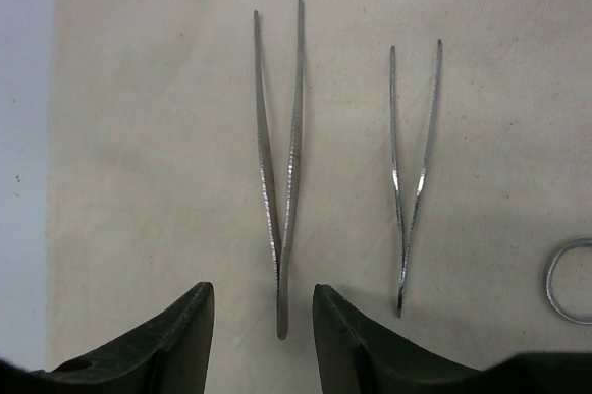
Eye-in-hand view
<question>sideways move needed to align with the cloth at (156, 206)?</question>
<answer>0.053 meters left</answer>
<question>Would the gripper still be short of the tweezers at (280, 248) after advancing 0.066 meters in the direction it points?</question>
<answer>no</answer>
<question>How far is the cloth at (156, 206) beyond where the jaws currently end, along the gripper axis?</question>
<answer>approximately 0.064 meters</answer>
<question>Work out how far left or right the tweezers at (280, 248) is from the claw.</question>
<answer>0.010 meters right</answer>
